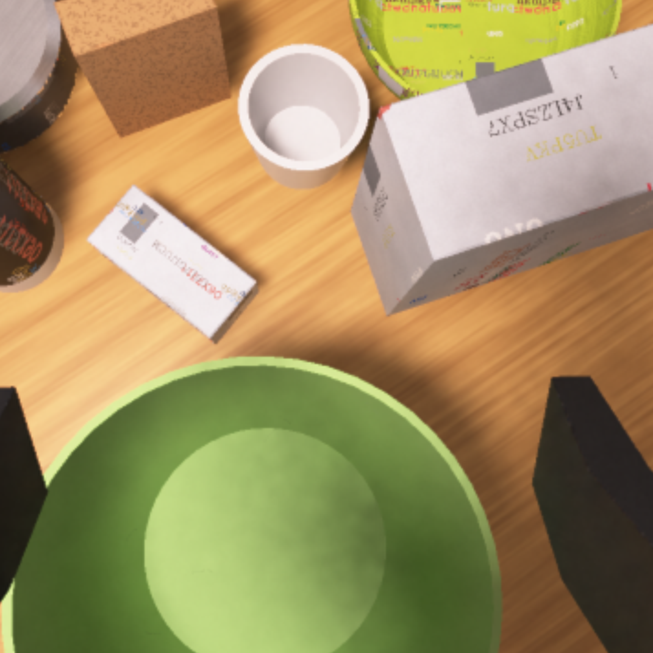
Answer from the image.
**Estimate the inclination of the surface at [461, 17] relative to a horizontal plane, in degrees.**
around 0°

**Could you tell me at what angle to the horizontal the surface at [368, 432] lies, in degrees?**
around 79°

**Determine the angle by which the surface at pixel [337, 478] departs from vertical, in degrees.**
around 90°

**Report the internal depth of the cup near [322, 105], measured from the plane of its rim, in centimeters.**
around 3.9 cm

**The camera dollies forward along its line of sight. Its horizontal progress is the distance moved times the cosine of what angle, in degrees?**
around 82°

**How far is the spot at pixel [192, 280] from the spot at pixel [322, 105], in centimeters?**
around 10.1 cm

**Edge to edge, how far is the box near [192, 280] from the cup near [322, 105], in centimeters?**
around 4.0 cm

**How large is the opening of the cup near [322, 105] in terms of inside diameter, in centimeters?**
around 4.5 cm

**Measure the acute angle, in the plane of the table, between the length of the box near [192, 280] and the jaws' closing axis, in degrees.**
around 39°

